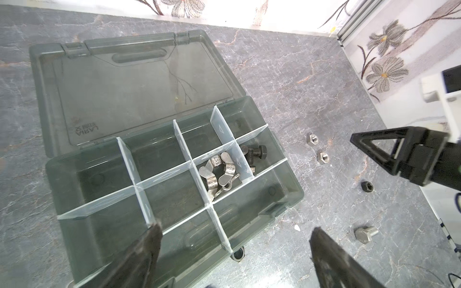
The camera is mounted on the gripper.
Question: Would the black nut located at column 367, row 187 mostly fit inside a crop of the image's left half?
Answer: no

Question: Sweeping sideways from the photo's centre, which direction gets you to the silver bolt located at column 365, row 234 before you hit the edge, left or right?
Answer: right

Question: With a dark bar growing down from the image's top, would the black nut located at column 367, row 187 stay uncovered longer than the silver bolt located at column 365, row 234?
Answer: no

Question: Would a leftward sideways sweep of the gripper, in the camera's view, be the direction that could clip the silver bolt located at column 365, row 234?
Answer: no

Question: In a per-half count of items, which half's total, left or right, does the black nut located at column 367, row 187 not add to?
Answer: left

